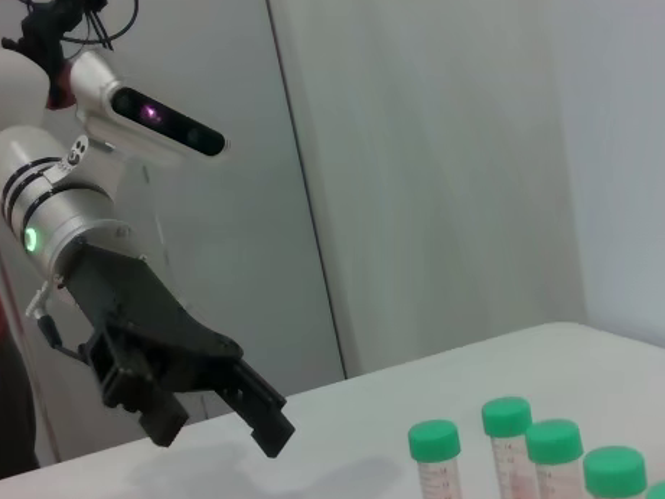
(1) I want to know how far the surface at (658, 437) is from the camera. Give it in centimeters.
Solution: 59.1 cm.
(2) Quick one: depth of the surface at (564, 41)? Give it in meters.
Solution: 0.818 m.
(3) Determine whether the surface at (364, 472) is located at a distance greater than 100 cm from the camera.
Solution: No.
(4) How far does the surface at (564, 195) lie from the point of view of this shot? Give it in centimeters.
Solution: 111.6 cm.
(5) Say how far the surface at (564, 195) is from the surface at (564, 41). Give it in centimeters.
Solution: 33.3 cm.
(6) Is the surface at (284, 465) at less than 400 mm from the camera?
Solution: No.
